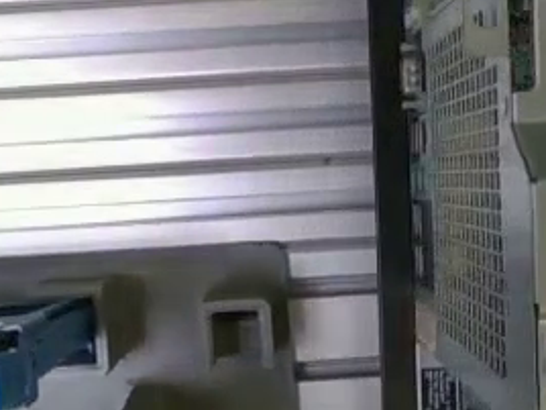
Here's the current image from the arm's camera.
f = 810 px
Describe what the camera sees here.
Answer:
A shiny metal surface with horizontal grooves fills much of the view, with a grey plate with square-shaped holders lying on it at the lower left. A blue object sits in one of the holders. On the right, past a dark vertical bar, there is a piece of equipment with a perforated metal panel.
nearer the camera? the fixture at [186, 404] or the point at [492, 107]
Answer:
The point at [492, 107]
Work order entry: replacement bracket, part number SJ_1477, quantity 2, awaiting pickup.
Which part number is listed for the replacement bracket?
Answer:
The part number listed for the replacement bracket is SJ_1477.
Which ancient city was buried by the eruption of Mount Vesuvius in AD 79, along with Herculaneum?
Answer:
Pompeii
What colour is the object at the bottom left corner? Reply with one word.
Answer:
Blue
